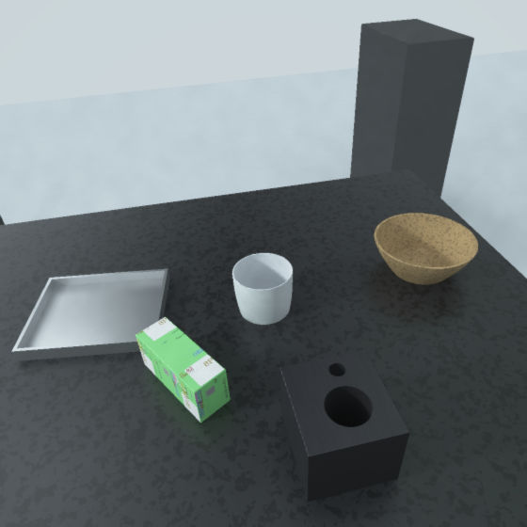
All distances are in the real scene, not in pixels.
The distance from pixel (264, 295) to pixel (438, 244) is 28.3 cm.
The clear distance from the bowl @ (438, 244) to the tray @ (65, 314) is 28.4 cm.
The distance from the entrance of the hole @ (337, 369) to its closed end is 1.1 cm.
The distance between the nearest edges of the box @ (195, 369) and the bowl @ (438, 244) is 26.1 cm.
